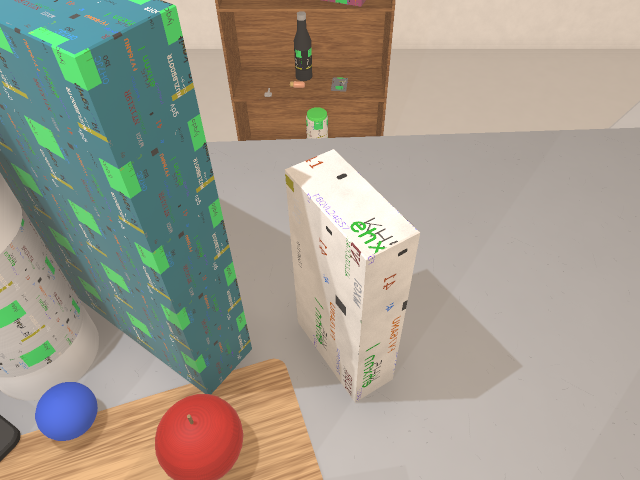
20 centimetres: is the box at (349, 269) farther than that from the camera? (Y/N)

Y

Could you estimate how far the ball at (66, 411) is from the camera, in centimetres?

The depth is 38.0 centimetres.

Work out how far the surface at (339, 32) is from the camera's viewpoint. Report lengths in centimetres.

The surface at (339, 32) sits about 183.0 centimetres away.

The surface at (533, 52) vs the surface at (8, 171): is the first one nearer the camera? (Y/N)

N

